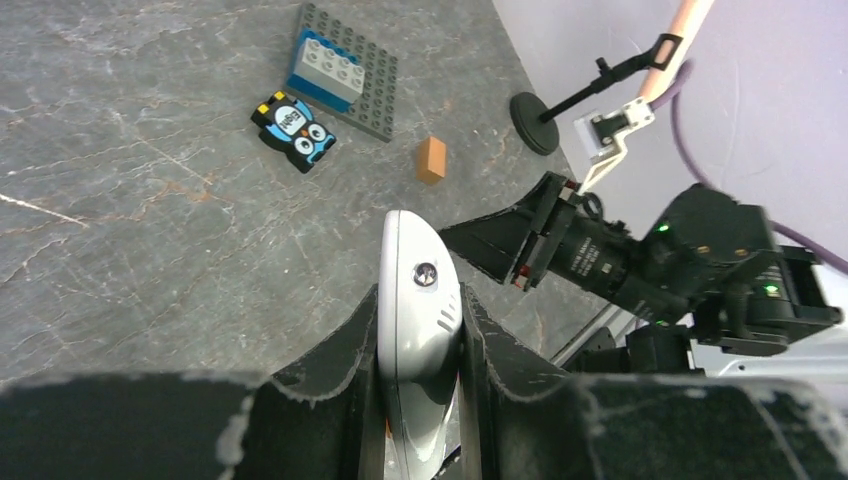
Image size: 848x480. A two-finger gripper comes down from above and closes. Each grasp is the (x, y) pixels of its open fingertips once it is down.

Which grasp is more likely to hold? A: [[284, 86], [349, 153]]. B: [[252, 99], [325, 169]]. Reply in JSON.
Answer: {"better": "B", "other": "slips"}

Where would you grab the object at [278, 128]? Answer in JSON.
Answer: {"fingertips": [[257, 102], [322, 165]]}

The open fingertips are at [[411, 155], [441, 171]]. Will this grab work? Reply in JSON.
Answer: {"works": true}

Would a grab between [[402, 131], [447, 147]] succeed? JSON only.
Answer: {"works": false, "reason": "slips"}

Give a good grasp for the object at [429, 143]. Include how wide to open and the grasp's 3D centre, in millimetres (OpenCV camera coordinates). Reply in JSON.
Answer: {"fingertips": [[403, 151], [448, 175]], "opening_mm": 70, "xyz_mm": [-4, -92, 519]}

